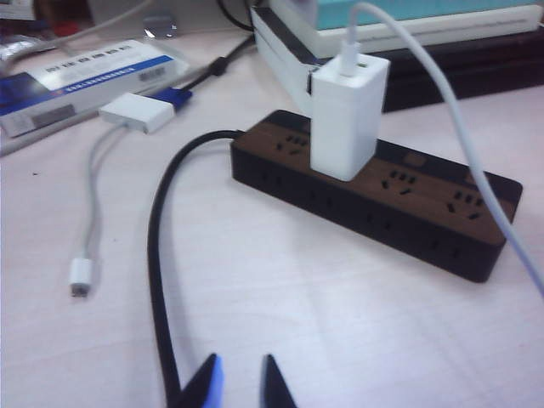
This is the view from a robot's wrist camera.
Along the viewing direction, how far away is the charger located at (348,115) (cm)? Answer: 22.8 centimetres
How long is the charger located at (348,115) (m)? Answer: 0.084 metres
